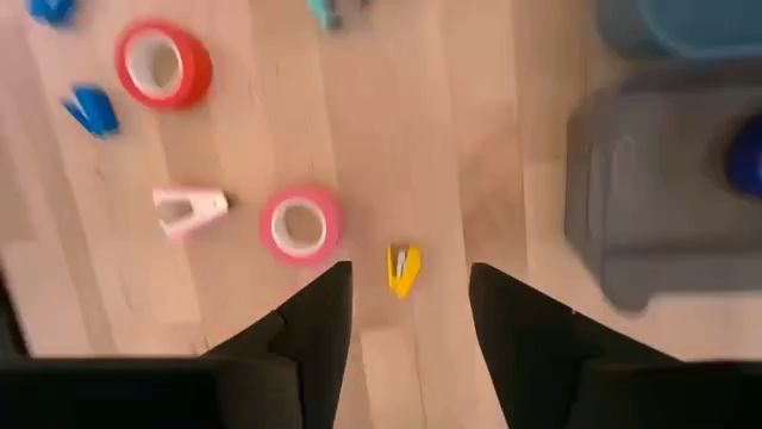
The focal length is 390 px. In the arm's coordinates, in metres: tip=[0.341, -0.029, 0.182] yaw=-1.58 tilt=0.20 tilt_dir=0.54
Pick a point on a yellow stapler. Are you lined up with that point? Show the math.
Yellow stapler: pixel (404, 268)
Spot straight below the gripper: (421, 190)
Gap right in the image ≈ -0.013 m
Gap up in the image ≈ -0.062 m
Image right, in the arm's axes = (cos(yaw), sin(yaw)) = (cos(-1.58), sin(-1.58)) = (-0.009, -1.000)
Image up, in the arm's axes = (-sin(yaw), cos(yaw)) = (1.000, -0.009)
Move = gap right · image right + gap up · image up = -0.013 · (-0.009, -1.000) + (-0.062) · (1.000, -0.009) = (-0.062, 0.014) m
Goal = tip + move = (0.341, -0.029) + (-0.062, 0.014) = (0.279, -0.015) m
Distance to move = √((-0.062)² + 0.014²) = 0.064 m
Lined up (within 0.02 m)? 0.064 ≥ 0.02, so no
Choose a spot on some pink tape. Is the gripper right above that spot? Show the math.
Pink tape: pixel (300, 224)
Spot straight below the gripper: (421, 190)
Gap right in the image ≈ -0.099 m
Gap up in the image ≈ -0.030 m
Image right, in the arm's axes = (cos(yaw), sin(yaw)) = (cos(-1.58), sin(-1.58)) = (-0.009, -1.000)
Image up, in the arm's axes = (-sin(yaw), cos(yaw)) = (1.000, -0.009)
Move = gap right · image right + gap up · image up = -0.099 · (-0.009, -1.000) + (-0.030) · (1.000, -0.009) = (-0.029, 0.099) m
Goal = tip + move = (0.341, -0.029) + (-0.029, 0.099) = (0.312, 0.070) m
Distance to move = √((-0.029)² + 0.099²) = 0.103 m
Lined up (within 0.02 m)? 0.103 ≥ 0.02, so no
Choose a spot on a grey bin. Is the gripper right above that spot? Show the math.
Grey bin: pixel (667, 192)
Spot straight below the gripper: (421, 190)
Gap right in the image ≈ 0.178 m
Gap up in the image ≈ 0.002 m
Image right, in the arm's axes = (cos(yaw), sin(yaw)) = (cos(-1.58), sin(-1.58)) = (-0.009, -1.000)
Image up, in the arm's axes = (-sin(yaw), cos(yaw)) = (1.000, -0.009)
Move = gap right · image right + gap up · image up = 0.178 · (-0.009, -1.000) + 0.002 · (1.000, -0.009) = (0.000, -0.178) m
Goal = tip + move = (0.341, -0.029) + (0.000, -0.178) = (0.341, -0.207) m
Distance to move = √(0.000² + (-0.178)²) = 0.178 m
Lined up (within 0.02 m)? 0.178 ≥ 0.02, so no
